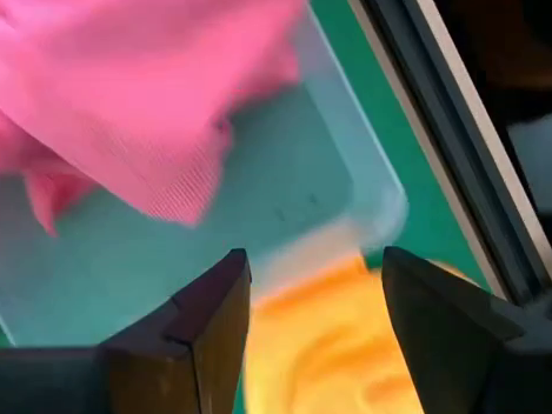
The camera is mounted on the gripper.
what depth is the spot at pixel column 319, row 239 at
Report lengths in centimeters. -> Roughly 22.8 cm
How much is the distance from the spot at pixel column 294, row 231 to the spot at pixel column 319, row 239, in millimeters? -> Roughly 16 mm
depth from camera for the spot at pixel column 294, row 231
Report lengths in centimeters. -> Roughly 23.1 cm
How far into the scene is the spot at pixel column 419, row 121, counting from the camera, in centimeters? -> Roughly 21.9 cm
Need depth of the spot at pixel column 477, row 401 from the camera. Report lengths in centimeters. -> Roughly 6.4 cm
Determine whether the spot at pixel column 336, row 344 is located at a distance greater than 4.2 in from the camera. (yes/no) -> Yes
